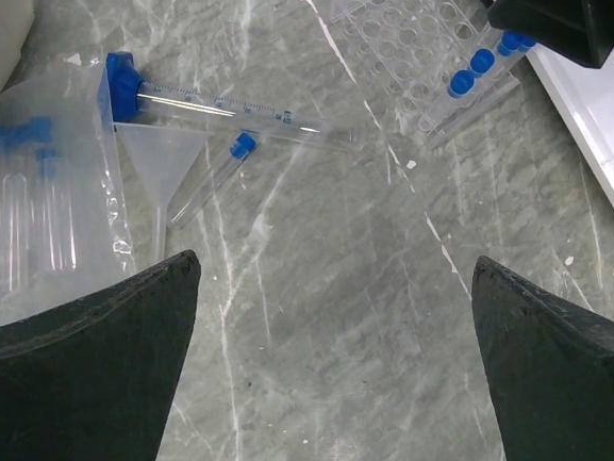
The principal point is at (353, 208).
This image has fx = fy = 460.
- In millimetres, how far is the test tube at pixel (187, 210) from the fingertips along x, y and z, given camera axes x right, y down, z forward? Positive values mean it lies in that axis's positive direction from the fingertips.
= (-111, -16, 174)
